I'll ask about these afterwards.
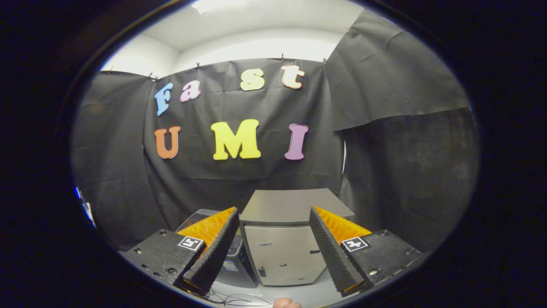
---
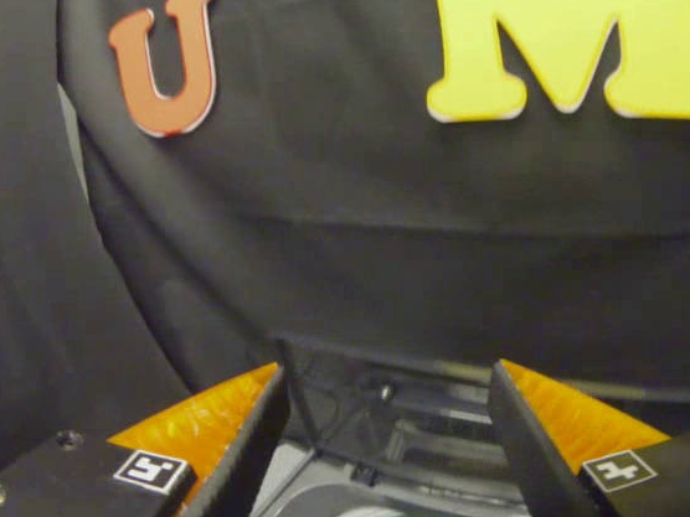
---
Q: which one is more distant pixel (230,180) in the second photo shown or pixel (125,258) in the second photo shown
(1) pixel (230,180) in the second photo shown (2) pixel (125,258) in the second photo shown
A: 2
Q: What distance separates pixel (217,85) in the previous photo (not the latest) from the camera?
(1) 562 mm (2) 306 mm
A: 1
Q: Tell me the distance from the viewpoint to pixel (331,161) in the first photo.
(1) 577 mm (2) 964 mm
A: 1
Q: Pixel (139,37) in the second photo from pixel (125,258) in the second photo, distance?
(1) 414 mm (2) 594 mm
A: 2
